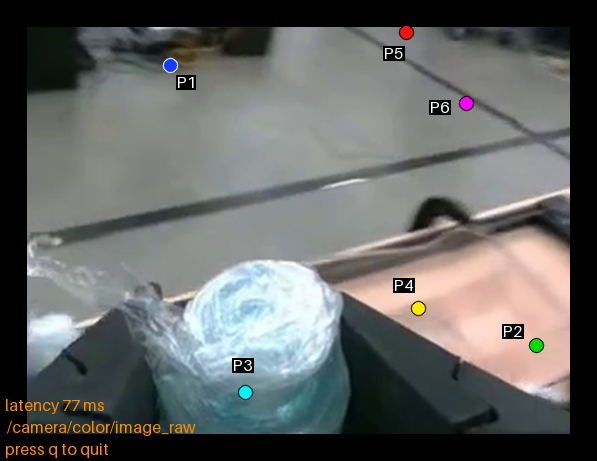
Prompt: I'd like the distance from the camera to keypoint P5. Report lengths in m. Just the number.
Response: 3.94

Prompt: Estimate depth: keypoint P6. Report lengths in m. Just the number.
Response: 3.27

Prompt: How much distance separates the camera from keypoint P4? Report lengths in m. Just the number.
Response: 0.63

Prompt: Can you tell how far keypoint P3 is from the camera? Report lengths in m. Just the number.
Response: 0.08

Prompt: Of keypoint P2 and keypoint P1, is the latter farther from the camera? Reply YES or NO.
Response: YES

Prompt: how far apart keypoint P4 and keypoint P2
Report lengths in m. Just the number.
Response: 0.12

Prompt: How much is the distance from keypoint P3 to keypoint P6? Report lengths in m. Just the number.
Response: 3.39

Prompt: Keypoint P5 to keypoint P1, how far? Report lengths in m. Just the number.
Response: 1.79

